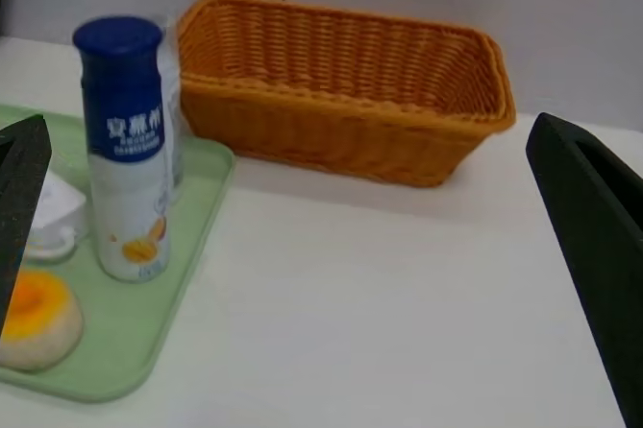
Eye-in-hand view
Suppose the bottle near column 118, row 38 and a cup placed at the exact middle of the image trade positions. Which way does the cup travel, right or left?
left

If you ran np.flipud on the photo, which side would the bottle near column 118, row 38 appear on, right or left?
left

